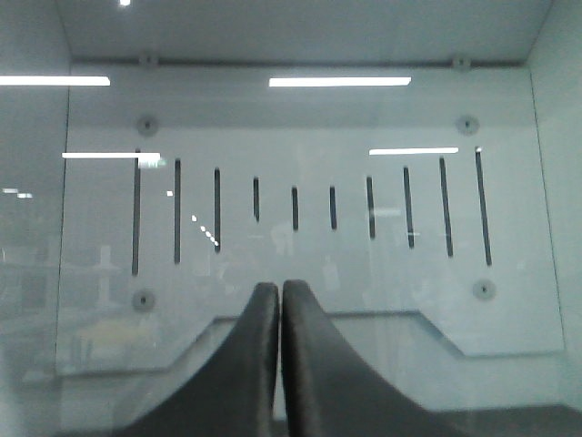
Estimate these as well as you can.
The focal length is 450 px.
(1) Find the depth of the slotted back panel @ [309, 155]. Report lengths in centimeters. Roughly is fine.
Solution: 116 cm
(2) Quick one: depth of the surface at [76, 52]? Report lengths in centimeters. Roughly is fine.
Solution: 111 cm
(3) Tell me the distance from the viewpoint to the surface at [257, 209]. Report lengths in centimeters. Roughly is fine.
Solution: 113 cm
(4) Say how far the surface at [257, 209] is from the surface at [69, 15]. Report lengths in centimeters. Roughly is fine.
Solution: 59 cm
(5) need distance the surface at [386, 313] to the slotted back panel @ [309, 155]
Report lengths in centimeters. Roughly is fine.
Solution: 44 cm
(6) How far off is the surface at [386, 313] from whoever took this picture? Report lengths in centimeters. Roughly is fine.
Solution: 111 cm
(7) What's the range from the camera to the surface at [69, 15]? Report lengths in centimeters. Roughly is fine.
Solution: 94 cm
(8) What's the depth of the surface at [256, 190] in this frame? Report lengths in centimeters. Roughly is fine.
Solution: 114 cm
